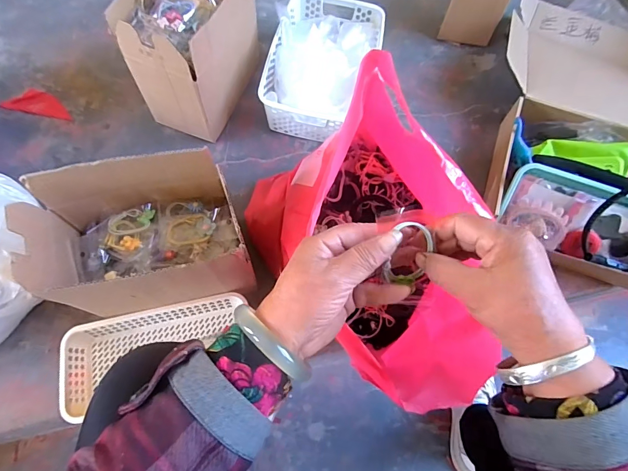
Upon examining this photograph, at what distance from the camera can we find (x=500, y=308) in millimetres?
250

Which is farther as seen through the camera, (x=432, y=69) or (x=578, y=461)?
(x=432, y=69)

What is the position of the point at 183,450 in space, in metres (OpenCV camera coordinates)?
(-0.084, 0.137, 0.244)

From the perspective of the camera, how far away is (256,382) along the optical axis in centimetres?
26.0

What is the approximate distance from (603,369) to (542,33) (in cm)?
88.8

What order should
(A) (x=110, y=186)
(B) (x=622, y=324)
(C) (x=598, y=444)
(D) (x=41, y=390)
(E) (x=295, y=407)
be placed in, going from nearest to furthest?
(C) (x=598, y=444) → (A) (x=110, y=186) → (D) (x=41, y=390) → (E) (x=295, y=407) → (B) (x=622, y=324)

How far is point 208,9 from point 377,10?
0.360 m

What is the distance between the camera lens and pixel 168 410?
0.252 metres

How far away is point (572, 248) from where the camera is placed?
2.063ft

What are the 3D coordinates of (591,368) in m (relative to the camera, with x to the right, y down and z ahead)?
(0.166, 0.079, 0.236)

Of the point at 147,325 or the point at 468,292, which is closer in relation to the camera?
the point at 468,292

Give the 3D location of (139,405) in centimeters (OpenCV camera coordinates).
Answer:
(-12.0, 11.7, 26.2)

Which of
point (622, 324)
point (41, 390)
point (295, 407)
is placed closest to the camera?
point (41, 390)

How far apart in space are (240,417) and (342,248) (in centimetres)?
13.6

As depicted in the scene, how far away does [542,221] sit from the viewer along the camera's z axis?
608 millimetres

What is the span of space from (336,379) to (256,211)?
0.369 meters

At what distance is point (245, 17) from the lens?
25.75 inches

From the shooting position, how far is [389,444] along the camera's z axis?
0.718 m

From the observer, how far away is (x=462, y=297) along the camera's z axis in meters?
0.264

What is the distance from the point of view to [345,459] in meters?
0.707

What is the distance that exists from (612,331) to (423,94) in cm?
64.1

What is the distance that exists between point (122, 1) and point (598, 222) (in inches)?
31.53

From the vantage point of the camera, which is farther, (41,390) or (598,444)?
(41,390)
